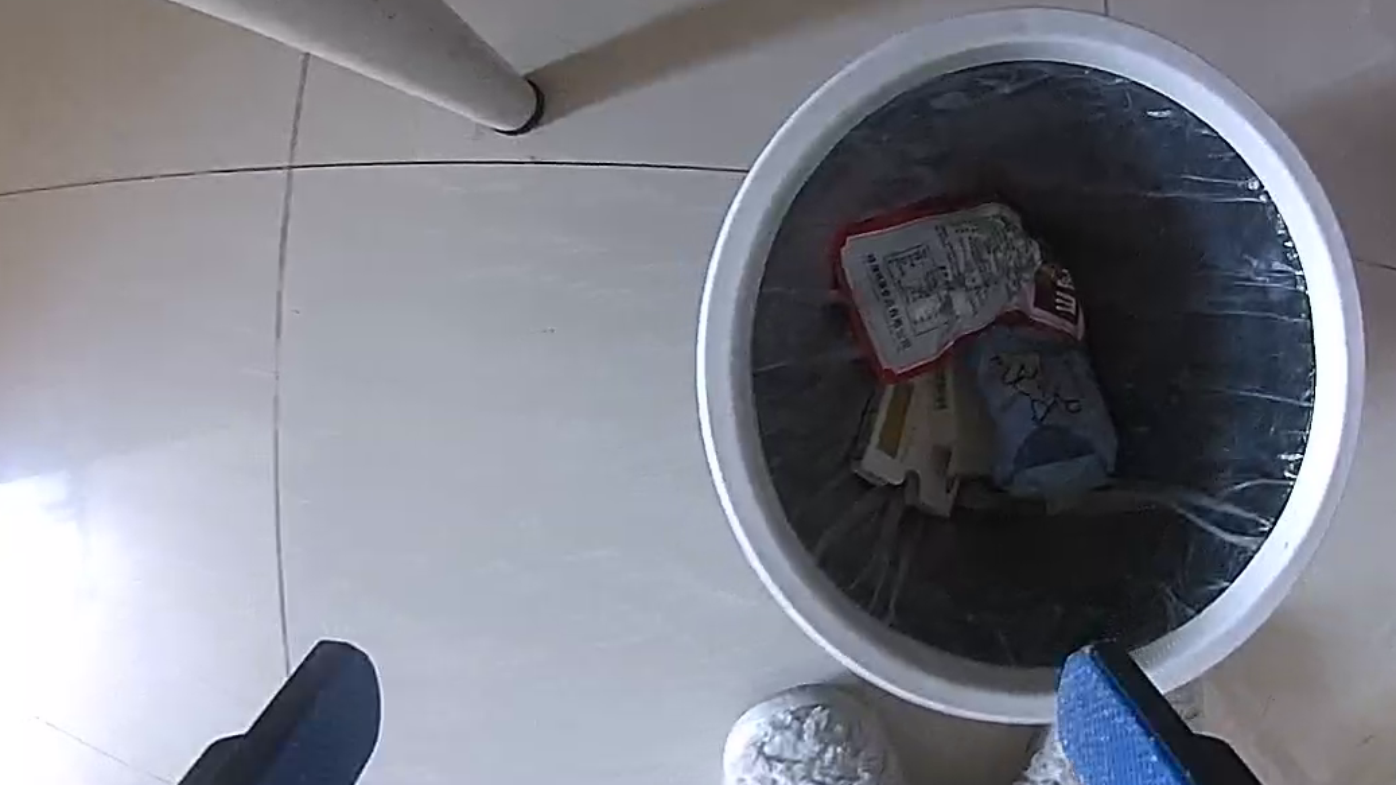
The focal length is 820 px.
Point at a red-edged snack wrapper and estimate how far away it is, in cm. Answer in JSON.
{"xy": [930, 288], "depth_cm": 40.5}
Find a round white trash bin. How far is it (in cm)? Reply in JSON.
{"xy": [1341, 356], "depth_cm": 24.3}
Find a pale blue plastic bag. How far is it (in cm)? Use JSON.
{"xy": [1045, 410], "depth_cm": 38.8}
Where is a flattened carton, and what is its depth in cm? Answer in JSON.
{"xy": [903, 443], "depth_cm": 41.7}
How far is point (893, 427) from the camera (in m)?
0.414
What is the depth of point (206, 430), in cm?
59.7
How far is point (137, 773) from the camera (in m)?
0.651
